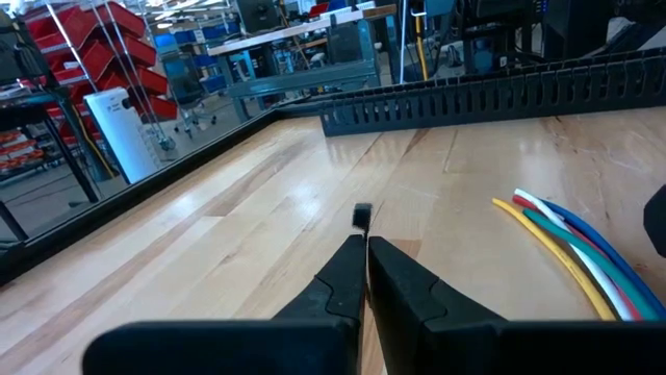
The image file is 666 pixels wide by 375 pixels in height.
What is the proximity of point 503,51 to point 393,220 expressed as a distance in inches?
14.77

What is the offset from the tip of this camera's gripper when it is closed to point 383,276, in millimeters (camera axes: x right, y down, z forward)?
(1, 2, -28)

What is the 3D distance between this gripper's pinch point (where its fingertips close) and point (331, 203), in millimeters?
196

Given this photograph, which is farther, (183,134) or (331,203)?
(183,134)

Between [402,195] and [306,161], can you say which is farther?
[306,161]

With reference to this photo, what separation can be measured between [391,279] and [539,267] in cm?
15.1

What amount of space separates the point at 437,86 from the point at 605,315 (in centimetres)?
32.4

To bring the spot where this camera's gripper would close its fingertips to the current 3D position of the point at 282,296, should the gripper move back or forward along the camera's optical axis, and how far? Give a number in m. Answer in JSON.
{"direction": "forward", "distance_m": 0.100}

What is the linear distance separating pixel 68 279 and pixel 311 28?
2.300 metres

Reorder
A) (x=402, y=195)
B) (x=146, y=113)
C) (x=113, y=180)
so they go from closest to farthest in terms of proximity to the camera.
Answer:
(x=402, y=195) < (x=113, y=180) < (x=146, y=113)

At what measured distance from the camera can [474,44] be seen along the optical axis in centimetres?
50.6

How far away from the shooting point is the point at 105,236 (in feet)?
1.136

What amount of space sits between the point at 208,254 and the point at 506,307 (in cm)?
21.6

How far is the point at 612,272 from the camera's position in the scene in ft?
0.496

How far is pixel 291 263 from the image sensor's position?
238 mm

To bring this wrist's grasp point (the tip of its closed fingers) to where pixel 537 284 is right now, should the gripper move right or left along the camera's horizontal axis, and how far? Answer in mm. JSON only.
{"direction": "right", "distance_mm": 95}

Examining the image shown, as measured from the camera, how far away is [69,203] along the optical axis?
116.84 inches

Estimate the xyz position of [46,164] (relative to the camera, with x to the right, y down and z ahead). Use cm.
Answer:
(-327.8, -30.6, 377.0)

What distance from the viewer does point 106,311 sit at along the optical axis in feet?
0.765

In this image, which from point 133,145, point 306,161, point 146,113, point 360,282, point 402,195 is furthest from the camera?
point 146,113

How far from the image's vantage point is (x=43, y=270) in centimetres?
30.9

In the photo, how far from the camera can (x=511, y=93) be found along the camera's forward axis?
0.386 m

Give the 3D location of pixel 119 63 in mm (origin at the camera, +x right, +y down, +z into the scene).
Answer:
(-2363, -1394, 3633)

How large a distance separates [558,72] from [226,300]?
395 millimetres

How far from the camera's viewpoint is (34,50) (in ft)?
7.072

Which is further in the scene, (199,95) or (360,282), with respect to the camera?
(199,95)

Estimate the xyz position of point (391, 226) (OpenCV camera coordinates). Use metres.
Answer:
(0.042, 0.026, 0.252)
